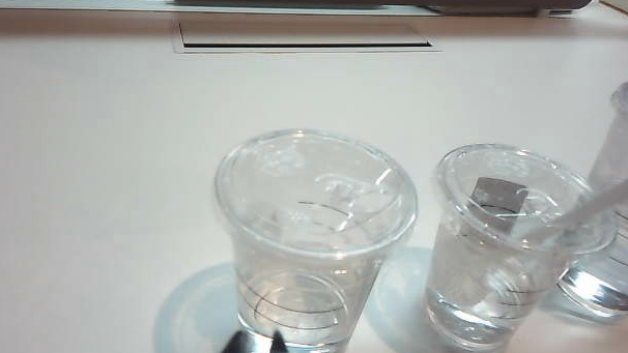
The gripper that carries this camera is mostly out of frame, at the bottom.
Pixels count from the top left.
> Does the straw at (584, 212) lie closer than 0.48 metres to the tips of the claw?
Yes.
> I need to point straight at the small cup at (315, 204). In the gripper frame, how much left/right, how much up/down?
Right: 0.013 metres, then down: 0.043 metres.
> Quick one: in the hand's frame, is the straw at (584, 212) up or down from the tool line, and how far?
Down: 0.071 metres.
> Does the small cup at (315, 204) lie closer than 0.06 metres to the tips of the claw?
No.
